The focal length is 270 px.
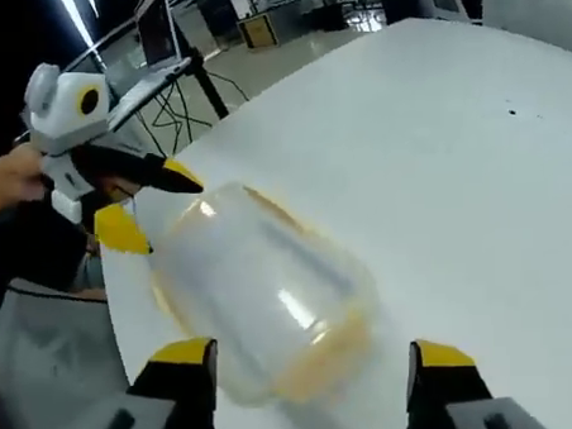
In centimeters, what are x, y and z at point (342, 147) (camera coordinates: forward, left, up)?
(33.7, -7.3, 8.8)

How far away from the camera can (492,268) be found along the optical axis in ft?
0.549

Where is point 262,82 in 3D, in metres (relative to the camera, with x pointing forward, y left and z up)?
(2.889, 0.304, 1.563)

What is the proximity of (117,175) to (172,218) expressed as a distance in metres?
0.147

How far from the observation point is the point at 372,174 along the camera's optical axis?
0.286 meters

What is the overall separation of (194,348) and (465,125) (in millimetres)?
373

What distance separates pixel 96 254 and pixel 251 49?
5.243 m

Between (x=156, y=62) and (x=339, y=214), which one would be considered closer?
(x=339, y=214)

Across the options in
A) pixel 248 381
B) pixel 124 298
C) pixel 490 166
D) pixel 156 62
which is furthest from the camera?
pixel 156 62

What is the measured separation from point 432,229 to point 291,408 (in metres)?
0.194

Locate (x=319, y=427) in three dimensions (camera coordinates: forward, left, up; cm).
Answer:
(14.7, -2.0, -15.5)

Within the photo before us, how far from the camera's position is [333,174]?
309mm

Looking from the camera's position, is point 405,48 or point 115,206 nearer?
point 115,206

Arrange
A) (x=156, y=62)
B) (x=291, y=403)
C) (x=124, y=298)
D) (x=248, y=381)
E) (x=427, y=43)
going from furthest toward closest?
(x=156, y=62) > (x=427, y=43) > (x=124, y=298) > (x=248, y=381) > (x=291, y=403)

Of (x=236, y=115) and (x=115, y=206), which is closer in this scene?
(x=115, y=206)

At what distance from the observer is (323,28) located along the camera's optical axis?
3.960 m

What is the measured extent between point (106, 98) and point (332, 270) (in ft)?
0.893

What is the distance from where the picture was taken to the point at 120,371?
24.5cm

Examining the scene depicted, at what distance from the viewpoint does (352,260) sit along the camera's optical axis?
0.751 ft

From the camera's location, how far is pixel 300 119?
16.78 inches

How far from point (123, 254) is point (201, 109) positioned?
9.984 feet

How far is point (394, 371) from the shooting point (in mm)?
155

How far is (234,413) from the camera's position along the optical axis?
0.569ft
